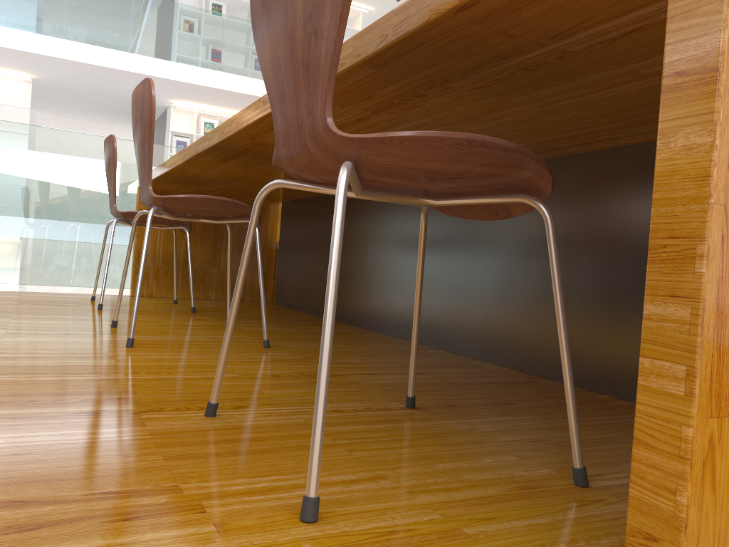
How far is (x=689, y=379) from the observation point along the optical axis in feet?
1.45

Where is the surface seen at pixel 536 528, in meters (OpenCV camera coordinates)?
(0.17, 0.26, 0.63)

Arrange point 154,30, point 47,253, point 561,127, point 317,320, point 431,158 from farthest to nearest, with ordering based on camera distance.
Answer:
1. point 154,30
2. point 47,253
3. point 317,320
4. point 561,127
5. point 431,158

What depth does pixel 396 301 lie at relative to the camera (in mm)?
2265

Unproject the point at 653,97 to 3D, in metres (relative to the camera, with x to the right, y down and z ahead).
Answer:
(0.47, -0.29, 1.03)

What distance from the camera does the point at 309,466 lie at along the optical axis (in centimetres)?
62

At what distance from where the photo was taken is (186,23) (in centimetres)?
788

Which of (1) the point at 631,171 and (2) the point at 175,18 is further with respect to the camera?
(2) the point at 175,18

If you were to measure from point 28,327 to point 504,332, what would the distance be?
1.35m

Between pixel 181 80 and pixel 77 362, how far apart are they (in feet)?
23.4

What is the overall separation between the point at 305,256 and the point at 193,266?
0.69 meters

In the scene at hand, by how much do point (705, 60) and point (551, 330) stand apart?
1.18m

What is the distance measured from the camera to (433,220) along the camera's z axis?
2076mm

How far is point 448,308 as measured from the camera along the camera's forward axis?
1.97 metres

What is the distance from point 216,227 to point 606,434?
2.71 meters

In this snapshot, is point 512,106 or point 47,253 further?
point 47,253

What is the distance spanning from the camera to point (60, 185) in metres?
3.09

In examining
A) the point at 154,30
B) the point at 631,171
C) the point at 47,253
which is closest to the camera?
the point at 631,171

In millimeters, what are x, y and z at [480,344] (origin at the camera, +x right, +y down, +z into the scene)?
(335, 204, 1816)

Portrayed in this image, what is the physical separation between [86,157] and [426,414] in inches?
105

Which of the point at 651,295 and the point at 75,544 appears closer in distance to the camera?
the point at 651,295

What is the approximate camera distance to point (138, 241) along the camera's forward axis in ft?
10.6

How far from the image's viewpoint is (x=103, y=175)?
3193mm
